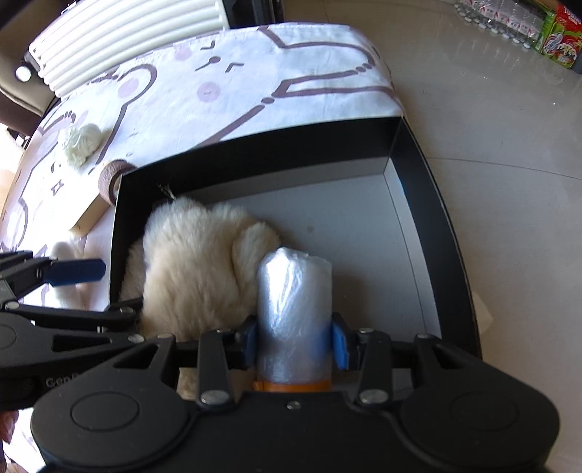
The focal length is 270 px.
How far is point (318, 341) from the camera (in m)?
0.12
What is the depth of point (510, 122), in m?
0.44
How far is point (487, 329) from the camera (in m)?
0.32
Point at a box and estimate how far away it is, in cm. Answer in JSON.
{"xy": [348, 193], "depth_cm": 20.6}
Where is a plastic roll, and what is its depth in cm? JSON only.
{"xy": [294, 360], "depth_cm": 11.2}
